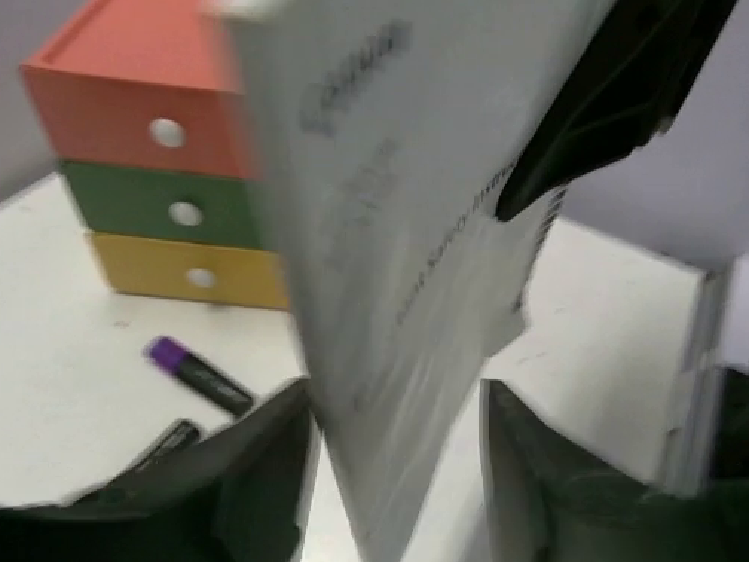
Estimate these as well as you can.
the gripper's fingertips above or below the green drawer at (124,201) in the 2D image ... Below
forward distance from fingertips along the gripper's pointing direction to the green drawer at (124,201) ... 0.288 m
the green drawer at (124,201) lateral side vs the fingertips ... Left
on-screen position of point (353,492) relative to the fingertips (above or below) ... Below
